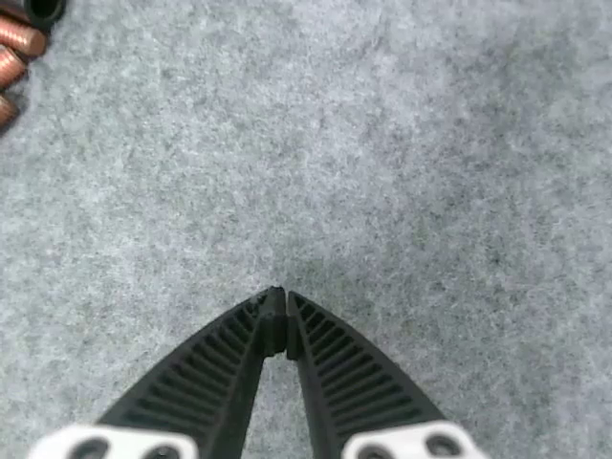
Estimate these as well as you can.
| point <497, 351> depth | 5.4 inches |
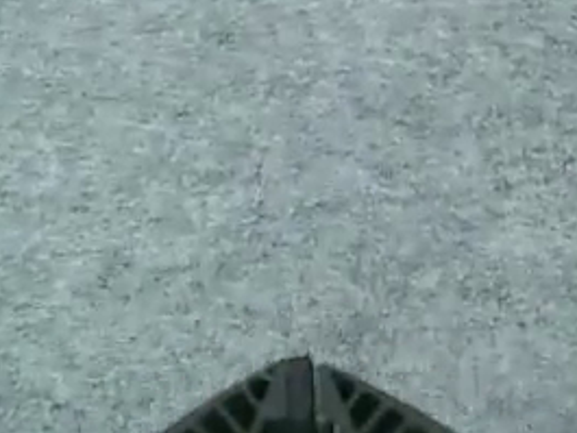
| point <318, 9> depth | 13.3 inches |
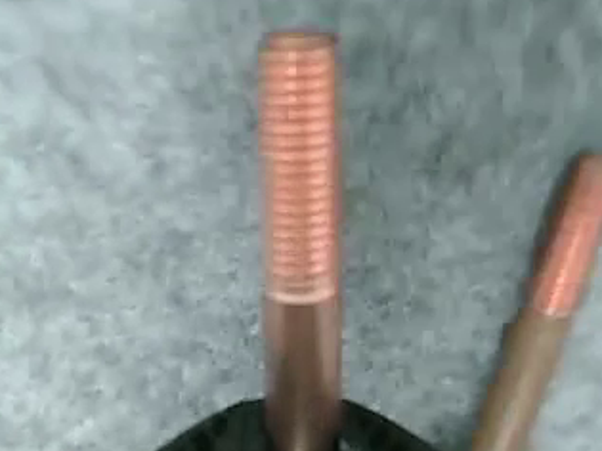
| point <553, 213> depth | 6.0 inches |
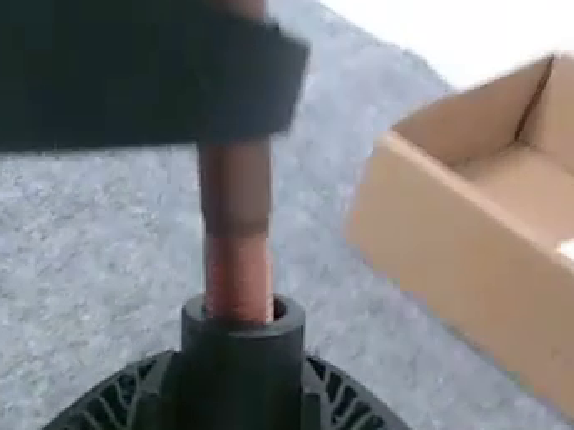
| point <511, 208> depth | 17.3 inches |
